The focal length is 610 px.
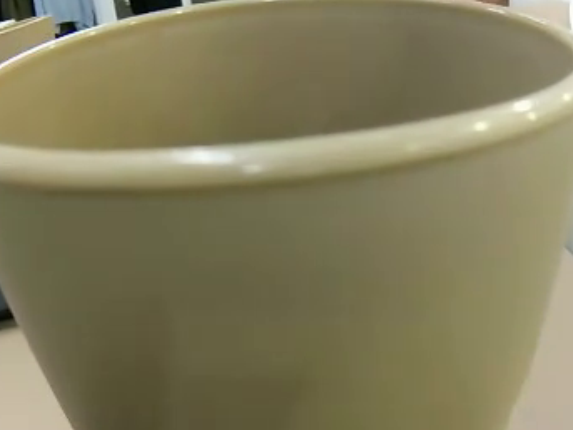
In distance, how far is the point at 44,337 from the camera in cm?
6.4

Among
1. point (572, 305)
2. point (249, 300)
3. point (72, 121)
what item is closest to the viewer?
point (249, 300)

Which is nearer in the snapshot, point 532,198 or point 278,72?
point 532,198

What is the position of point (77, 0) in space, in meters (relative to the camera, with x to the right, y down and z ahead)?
(-1.416, -1.467, 3.801)

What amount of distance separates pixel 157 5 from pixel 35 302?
4008 millimetres

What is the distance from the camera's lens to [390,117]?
11.2cm

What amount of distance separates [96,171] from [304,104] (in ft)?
0.239

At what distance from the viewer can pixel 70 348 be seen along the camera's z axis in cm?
6.2

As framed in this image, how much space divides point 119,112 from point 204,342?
0.202 feet

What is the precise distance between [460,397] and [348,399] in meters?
0.015

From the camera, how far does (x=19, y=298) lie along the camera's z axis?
0.204 feet

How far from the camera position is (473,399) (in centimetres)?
6.8

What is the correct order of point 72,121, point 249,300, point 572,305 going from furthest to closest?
1. point 572,305
2. point 72,121
3. point 249,300

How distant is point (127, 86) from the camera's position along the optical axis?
10.6cm

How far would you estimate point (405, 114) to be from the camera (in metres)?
0.110

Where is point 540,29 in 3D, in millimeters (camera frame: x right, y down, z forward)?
(37, -28, 80)

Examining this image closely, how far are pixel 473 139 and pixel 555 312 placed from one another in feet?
0.865

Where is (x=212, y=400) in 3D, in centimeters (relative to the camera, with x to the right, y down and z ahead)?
(-0.8, 1.9, 6.1)

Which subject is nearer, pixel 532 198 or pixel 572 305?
pixel 532 198

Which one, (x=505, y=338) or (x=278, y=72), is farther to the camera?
(x=278, y=72)

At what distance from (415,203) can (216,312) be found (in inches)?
0.79

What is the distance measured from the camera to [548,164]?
0.056 m

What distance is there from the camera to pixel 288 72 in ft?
0.379
